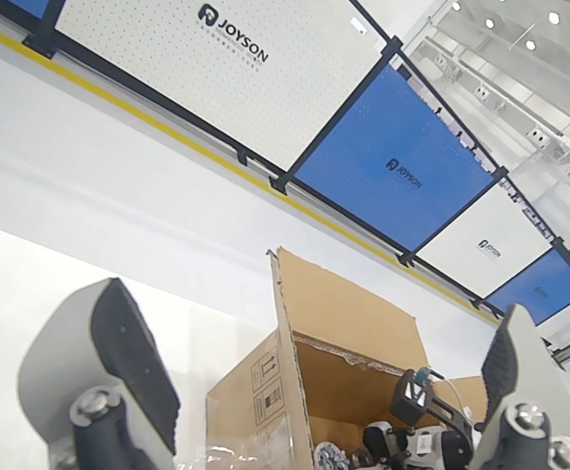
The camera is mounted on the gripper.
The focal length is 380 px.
Question: How far into the scene is the spot at [552, 278], counting from the camera? No need to be exact.
Answer: 13 feet

Question: How far into the scene is the spot at [172, 141], counting from the camera? No need to be exact.
Answer: 7 feet

Question: How far into the scene is the spot at [88, 227], counting from the camera? No need to be exact.
Answer: 5 feet

Question: How far into the scene is the spot at [299, 413], counting from the camera? No need to be exact.
Answer: 1 foot

Question: How far into the scene is the spot at [349, 64], counting from the camera? No need to be exact.
Answer: 8 feet

Question: How far into the scene is the spot at [111, 138], counting from the camera? No need to be exact.
Answer: 6 feet

Question: Depth reading at the spot at [455, 73]? No need to be exact.
Answer: 23 feet

